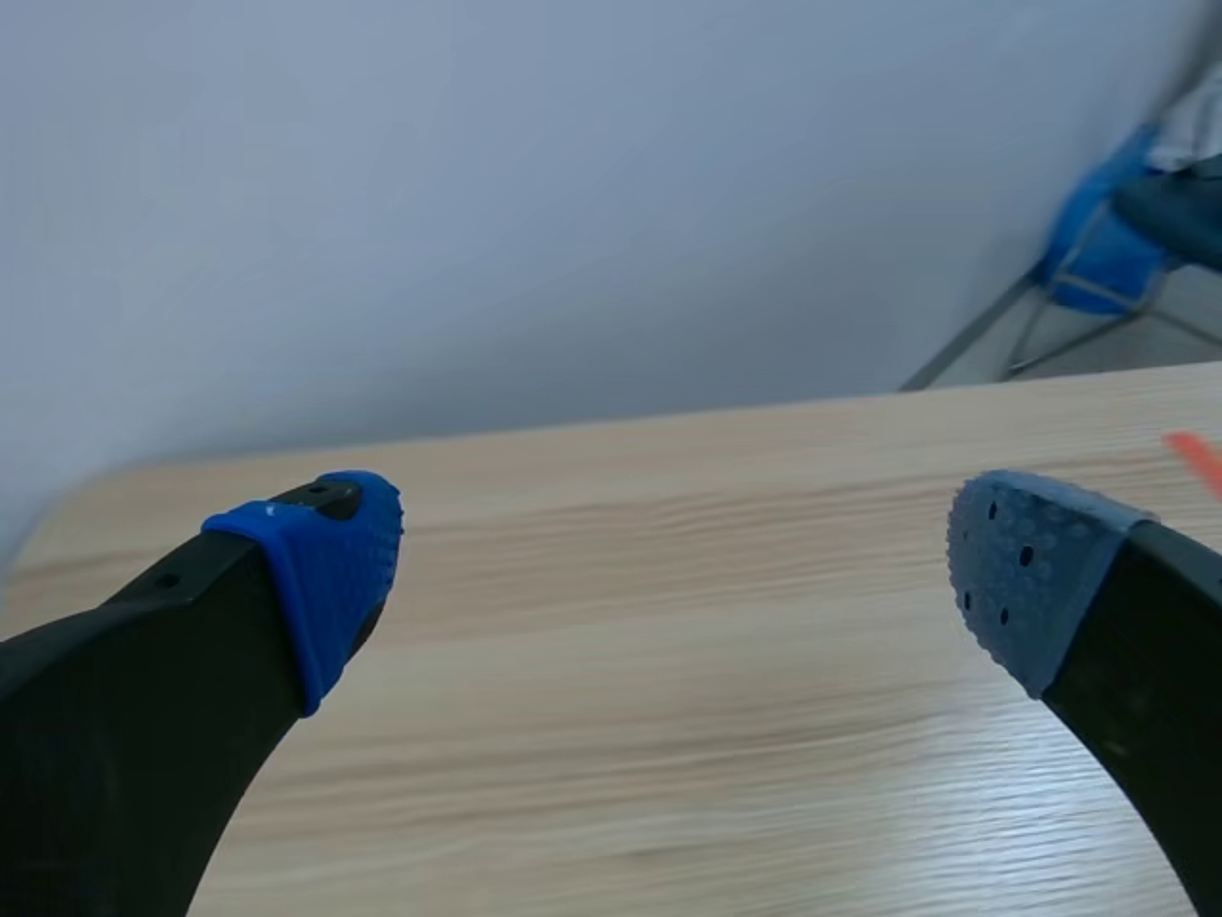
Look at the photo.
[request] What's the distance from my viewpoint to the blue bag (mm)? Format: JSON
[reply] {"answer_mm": 1626}
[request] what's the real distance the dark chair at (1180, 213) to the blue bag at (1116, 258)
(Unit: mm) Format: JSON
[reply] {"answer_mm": 330}
